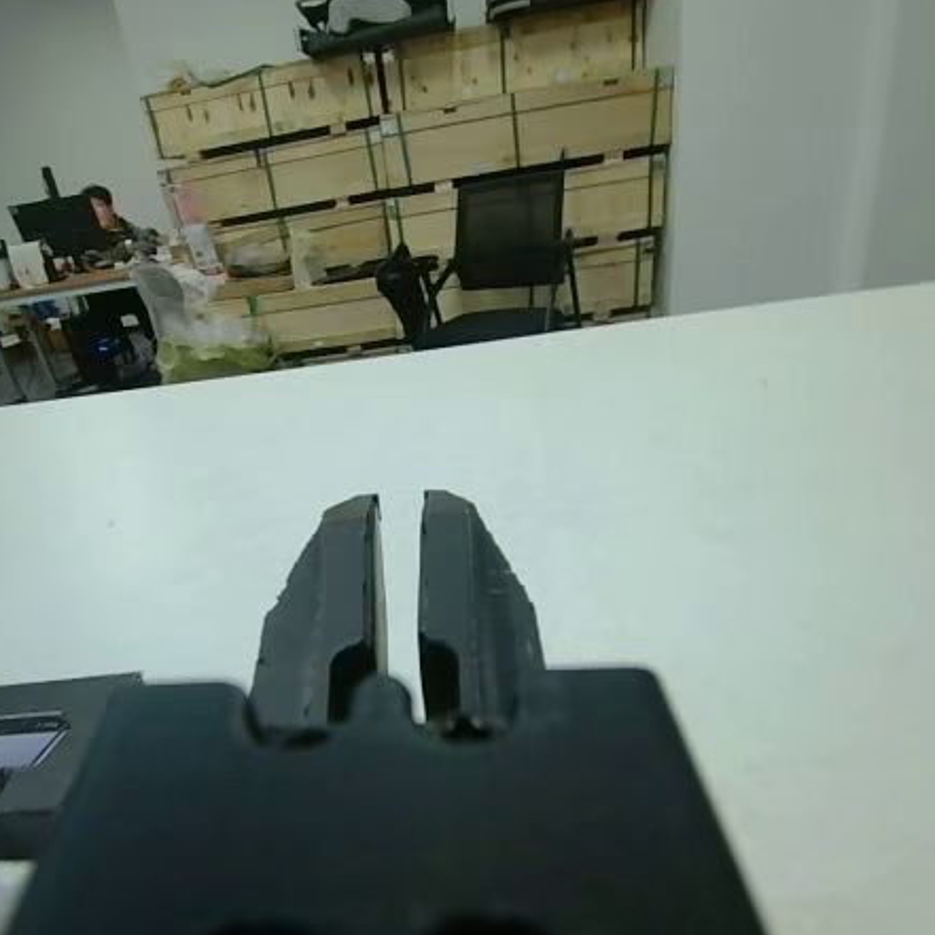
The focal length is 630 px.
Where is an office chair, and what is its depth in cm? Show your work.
Location: (488, 255)
Edges: (377, 274), (570, 249)
Span in pixels = sqrt((570 - 377)^2 + (274 - 249)^2) = 195 px
Actual span: about 67.4 cm
Depth = focal length * actual span / span in pixels = 630 * 67.4 / 195 = 217.8 cm
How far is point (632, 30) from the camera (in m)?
2.278
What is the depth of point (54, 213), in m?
3.621
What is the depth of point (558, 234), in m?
2.172
